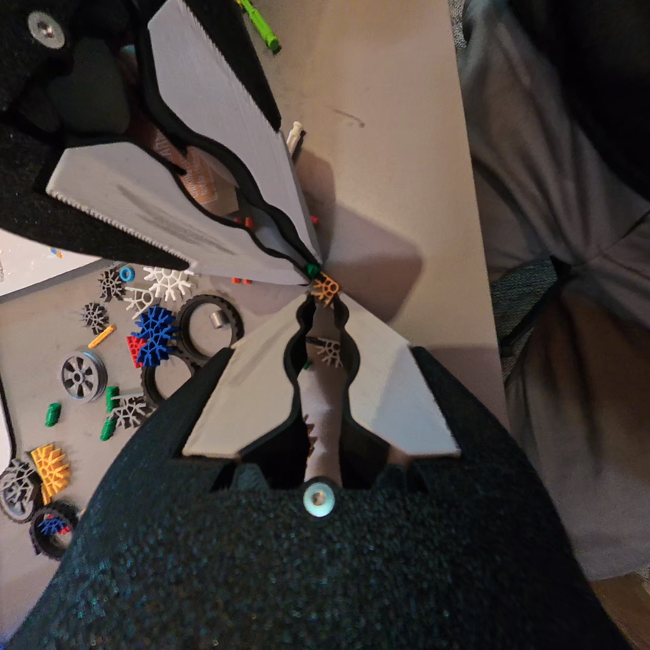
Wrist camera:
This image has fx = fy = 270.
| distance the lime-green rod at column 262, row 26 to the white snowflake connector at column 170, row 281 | 6.0 inches |
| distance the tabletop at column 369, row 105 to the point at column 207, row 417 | 6.5 inches |
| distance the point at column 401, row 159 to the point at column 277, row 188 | 2.9 inches |
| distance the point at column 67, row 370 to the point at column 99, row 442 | 2.3 inches |
